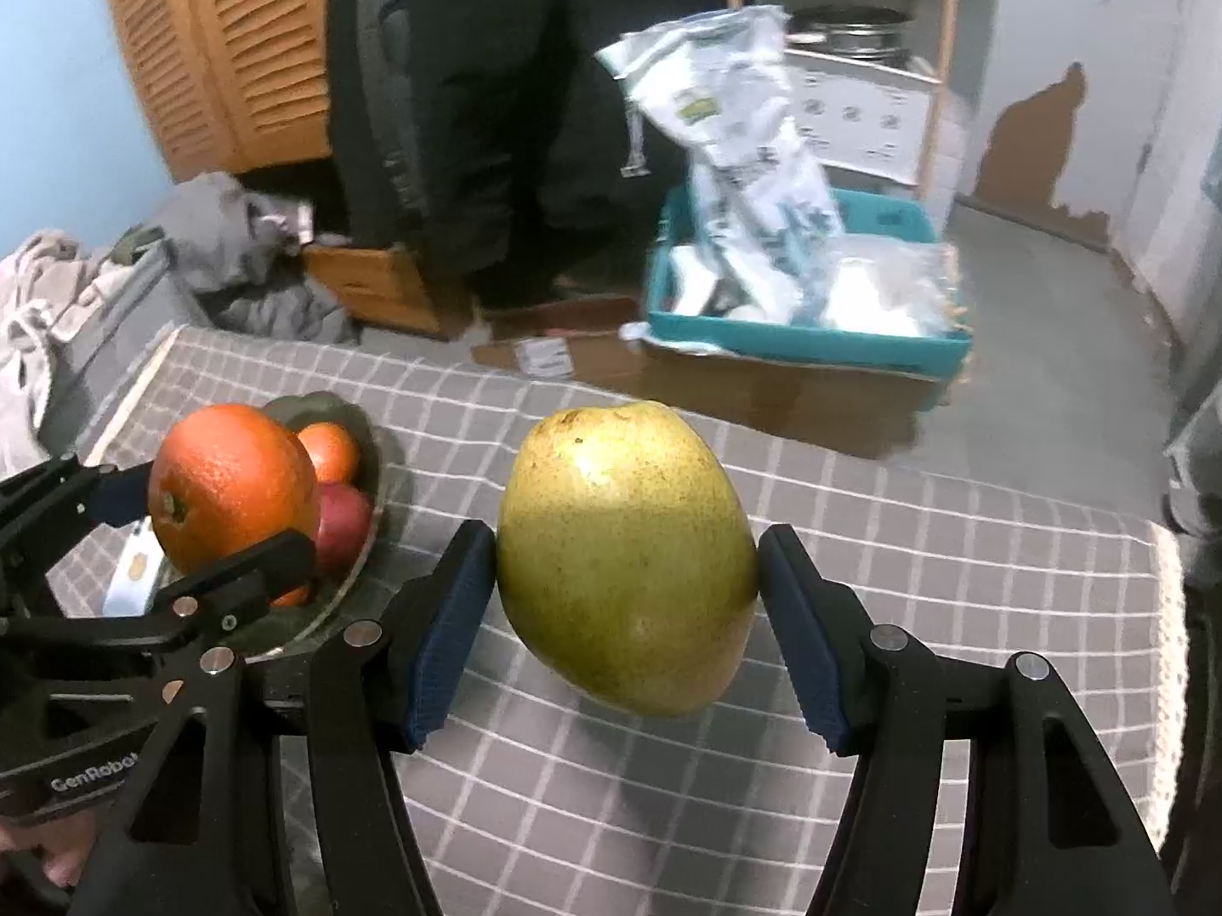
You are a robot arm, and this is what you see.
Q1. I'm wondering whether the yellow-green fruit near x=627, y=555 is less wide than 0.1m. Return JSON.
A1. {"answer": true}

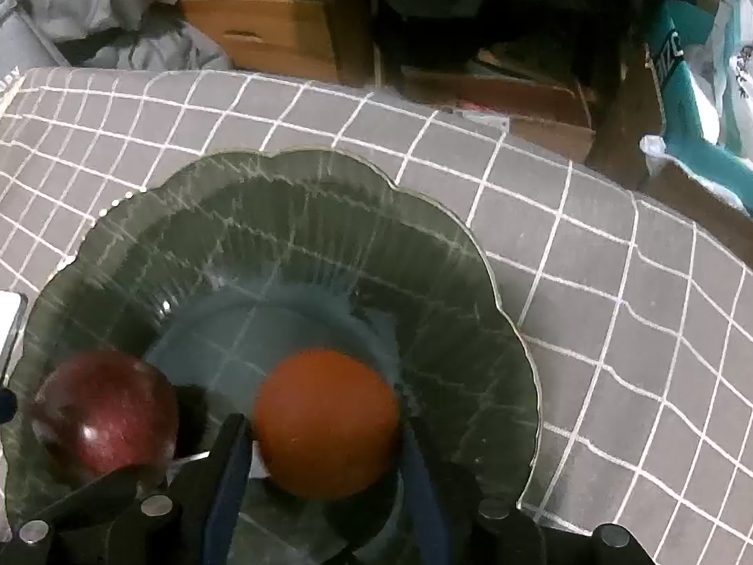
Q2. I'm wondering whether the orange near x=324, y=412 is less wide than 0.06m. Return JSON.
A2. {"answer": true}

